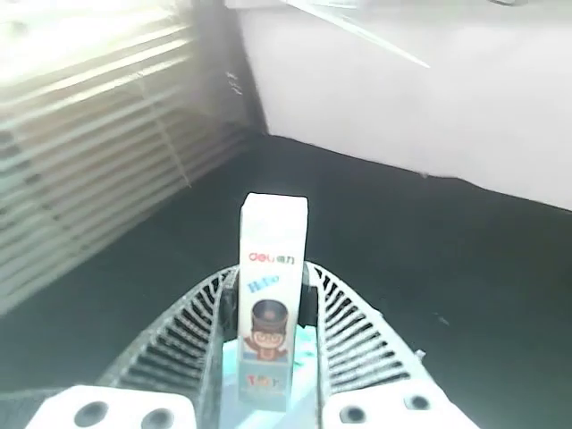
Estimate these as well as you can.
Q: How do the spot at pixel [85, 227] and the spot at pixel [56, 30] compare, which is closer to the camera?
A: Going with the spot at pixel [56, 30].
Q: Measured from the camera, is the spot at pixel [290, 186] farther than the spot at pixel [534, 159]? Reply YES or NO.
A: YES
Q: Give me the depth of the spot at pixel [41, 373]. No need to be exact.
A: It's roughly 0.47 meters from the lens.
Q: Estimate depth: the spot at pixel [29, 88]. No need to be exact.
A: The depth is 0.54 meters.
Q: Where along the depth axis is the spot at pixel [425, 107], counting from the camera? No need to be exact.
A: 0.51 meters or so.
